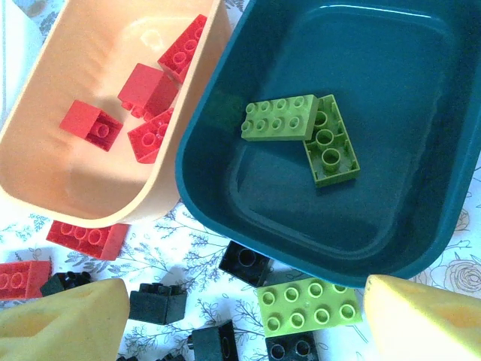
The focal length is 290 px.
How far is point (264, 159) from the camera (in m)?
0.245
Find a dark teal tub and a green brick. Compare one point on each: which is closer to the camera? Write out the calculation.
Dark teal tub: at (398, 62), depth: about 24.0 cm
Green brick: at (311, 304), depth: about 19.0 cm
Depths: 19.0 < 24.0
Answer: green brick
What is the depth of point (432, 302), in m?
0.071
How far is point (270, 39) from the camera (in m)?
0.251
